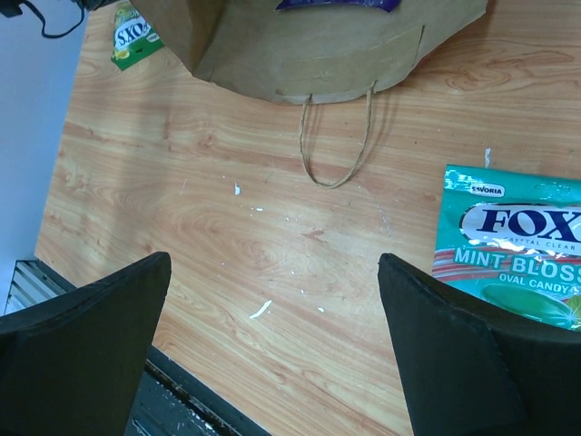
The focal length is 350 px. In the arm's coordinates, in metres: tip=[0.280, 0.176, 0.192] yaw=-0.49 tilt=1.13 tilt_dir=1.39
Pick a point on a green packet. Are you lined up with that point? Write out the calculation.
Green packet: at (509, 241)
Spot straight below the gripper: (395, 269)
Offset right in the image ≈ 0.085 m
Offset up in the image ≈ 0.017 m
Image right, in the arm's axes = (cos(yaw), sin(yaw)) = (cos(-0.49), sin(-0.49)) = (0.882, -0.471)
Image up, in the arm's axes = (-sin(yaw), cos(yaw)) = (0.471, 0.882)
Move = offset right · image right + offset up · image up = 0.085 · (0.882, -0.471) + 0.017 · (0.471, 0.882) = (0.083, -0.025) m
Goal = tip + move = (0.280, 0.176) + (0.083, -0.025) = (0.363, 0.151) m
Distance to move = √(0.083² + (-0.025)²) = 0.087 m
Lined up (within 0.02 m)? 0.087 ≥ 0.02, so no
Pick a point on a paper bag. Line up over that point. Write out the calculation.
Paper bag: at (328, 52)
Spot straight below the gripper: (395, 269)
Offset right in the image ≈ -0.054 m
Offset up in the image ≈ 0.216 m
Image right, in the arm's axes = (cos(yaw), sin(yaw)) = (cos(-0.49), sin(-0.49)) = (0.882, -0.471)
Image up, in the arm's axes = (-sin(yaw), cos(yaw)) = (0.471, 0.882)
Move = offset right · image right + offset up · image up = -0.054 · (0.882, -0.471) + 0.216 · (0.471, 0.882) = (0.054, 0.216) m
Goal = tip + move = (0.280, 0.176) + (0.054, 0.216) = (0.334, 0.392) m
Distance to move = √(0.054² + 0.216²) = 0.223 m
Already lined up (within 0.02 m)? 0.223 ≥ 0.02, so no
